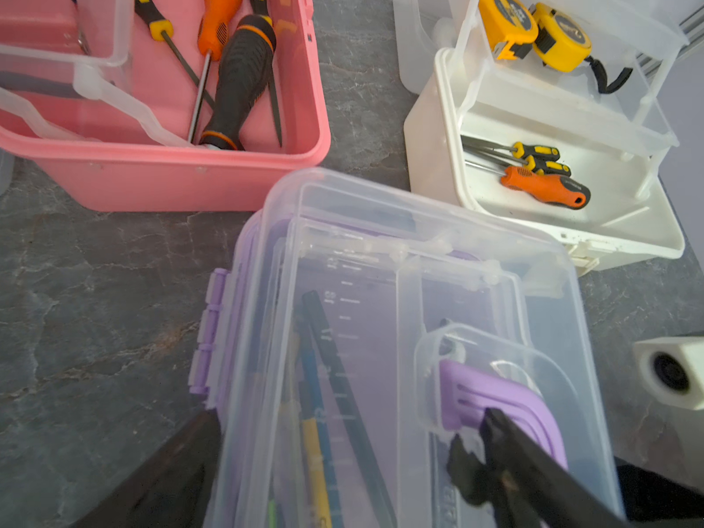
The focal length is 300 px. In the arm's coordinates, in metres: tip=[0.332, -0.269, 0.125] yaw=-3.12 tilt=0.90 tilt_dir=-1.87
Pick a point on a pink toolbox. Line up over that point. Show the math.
Pink toolbox: at (152, 176)
Where the gripper would land: (278, 404)
Error right in the image ≈ -0.085 m
Error up in the image ≈ 0.108 m
Image right, in the arm's axes = (cos(yaw), sin(yaw)) = (cos(-3.12), sin(-3.12)) = (-1.000, -0.022)
Image up, in the arm's axes = (-sin(yaw), cos(yaw)) = (0.022, -1.000)
Move = error right * image right + error up * image up = -0.085 * (-1.000, -0.022) + 0.108 * (0.022, -1.000) = (0.087, -0.106) m
Target = tip + move = (0.332, -0.269) + (0.087, -0.106) = (0.419, -0.375) m
Distance to move = sqrt(0.087^2 + (-0.106)^2) = 0.137 m
Lined up before the move (within 0.02 m)? 0.137 >= 0.02, so no
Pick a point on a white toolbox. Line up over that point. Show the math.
White toolbox: at (433, 150)
Where the gripper would land: (278, 404)
Error right in the image ≈ 0.101 m
Error up in the image ≈ 0.178 m
Image right, in the arm's axes = (cos(yaw), sin(yaw)) = (cos(-3.12), sin(-3.12)) = (-1.000, -0.022)
Image up, in the arm's axes = (-sin(yaw), cos(yaw)) = (0.022, -1.000)
Move = error right * image right + error up * image up = 0.101 * (-1.000, -0.022) + 0.178 * (0.022, -1.000) = (-0.097, -0.180) m
Target = tip + move = (0.332, -0.269) + (-0.097, -0.180) = (0.235, -0.449) m
Distance to move = sqrt((-0.097)^2 + (-0.180)^2) = 0.204 m
Lined up before the move (within 0.02 m)? 0.204 >= 0.02, so no
